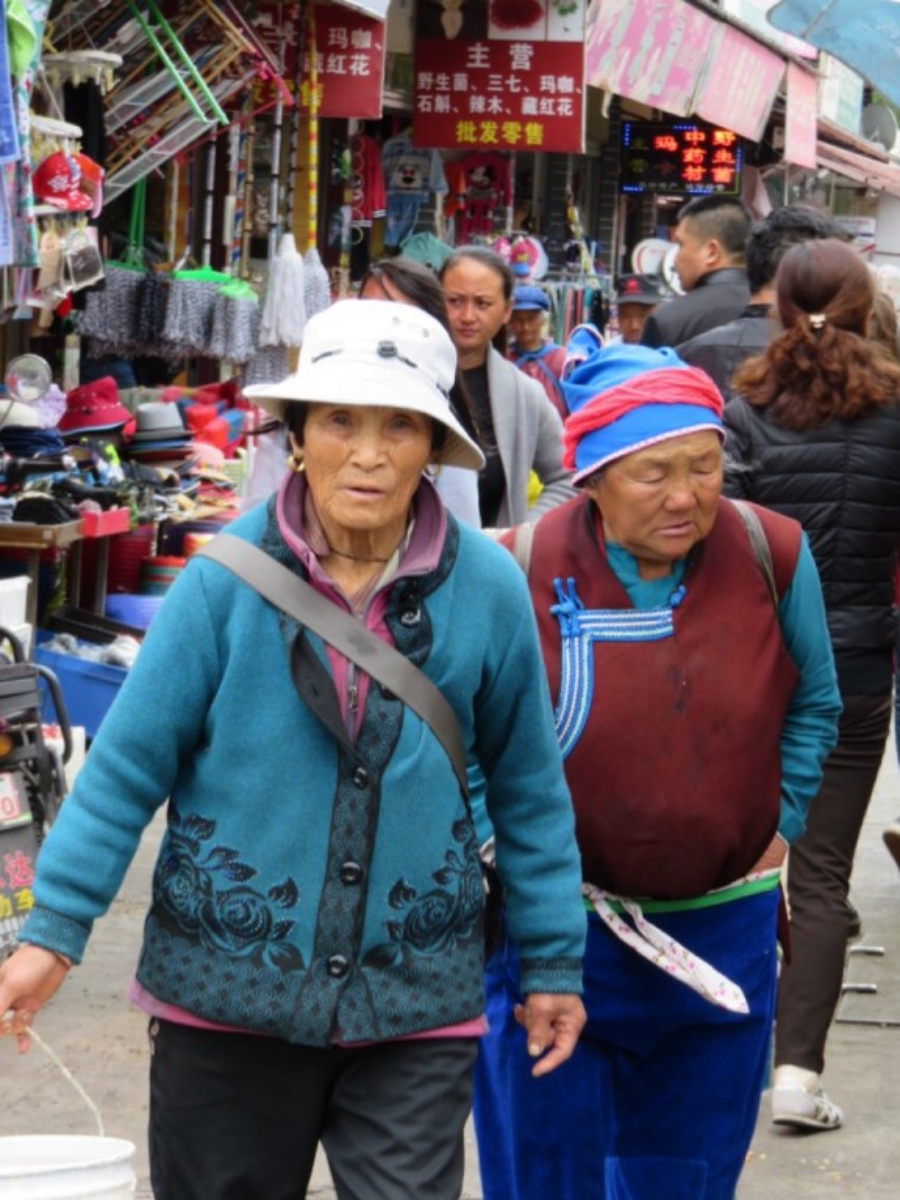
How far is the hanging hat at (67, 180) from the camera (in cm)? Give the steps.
Endpoints: (32, 184), (102, 184)
Actual size ≈ 25.9 cm
Size in the image = 102 - 32 = 70 px
Focal length ≈ 3650 px
Depth = focal length × actual size / size in the image = 3650 × 25.9 / 70 = 1350.5 cm
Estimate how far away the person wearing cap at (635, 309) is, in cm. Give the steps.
Endpoints: (638, 274), (638, 343)
Actual size ≈ 36.6 cm
Size in the image = 343 - 274 = 69 px
Depth = focal length × actual size / size in the image = 3650 × 36.6 / 69 = 1936.1 cm
